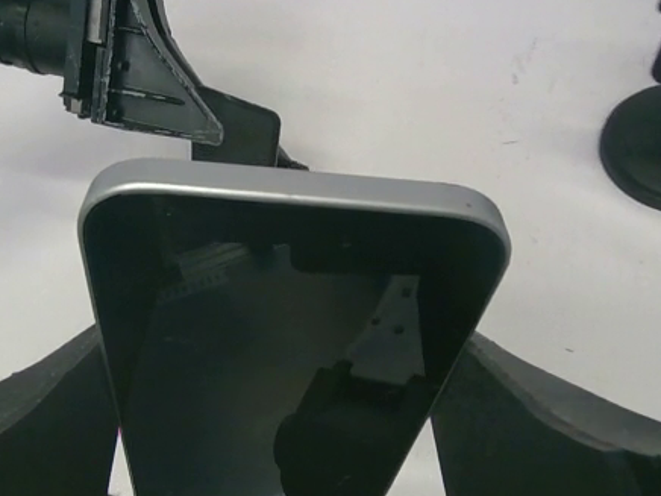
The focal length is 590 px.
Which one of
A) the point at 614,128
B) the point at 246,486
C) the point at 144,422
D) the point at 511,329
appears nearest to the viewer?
the point at 144,422

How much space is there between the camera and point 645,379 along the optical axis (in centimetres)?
38.5

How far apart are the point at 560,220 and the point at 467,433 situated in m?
0.367

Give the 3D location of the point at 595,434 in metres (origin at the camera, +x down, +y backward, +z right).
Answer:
(0.023, -0.075, 0.032)

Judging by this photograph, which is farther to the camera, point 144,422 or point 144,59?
point 144,59

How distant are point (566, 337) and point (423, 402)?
307mm

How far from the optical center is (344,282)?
10.3 centimetres

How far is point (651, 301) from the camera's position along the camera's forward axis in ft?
1.340

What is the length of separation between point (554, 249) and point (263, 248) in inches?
14.96

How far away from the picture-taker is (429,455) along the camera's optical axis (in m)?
0.380

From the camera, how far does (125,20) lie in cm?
35.5

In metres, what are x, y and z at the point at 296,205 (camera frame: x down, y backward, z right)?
(-0.006, -0.091, -0.005)

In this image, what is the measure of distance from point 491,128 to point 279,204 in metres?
0.437

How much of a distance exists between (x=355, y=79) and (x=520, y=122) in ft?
0.490

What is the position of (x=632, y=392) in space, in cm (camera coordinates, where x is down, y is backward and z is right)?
(9.0, -38.2, 18.8)

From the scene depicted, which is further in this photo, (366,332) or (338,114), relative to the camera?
(338,114)

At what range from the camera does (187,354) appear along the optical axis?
116 mm

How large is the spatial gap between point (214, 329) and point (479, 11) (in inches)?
20.93

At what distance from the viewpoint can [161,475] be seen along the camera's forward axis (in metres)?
0.148

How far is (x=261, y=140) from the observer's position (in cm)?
38.6

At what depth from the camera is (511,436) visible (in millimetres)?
91

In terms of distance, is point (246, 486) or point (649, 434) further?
point (246, 486)

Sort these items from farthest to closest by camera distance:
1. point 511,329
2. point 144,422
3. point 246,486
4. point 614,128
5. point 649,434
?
1. point 614,128
2. point 511,329
3. point 246,486
4. point 144,422
5. point 649,434
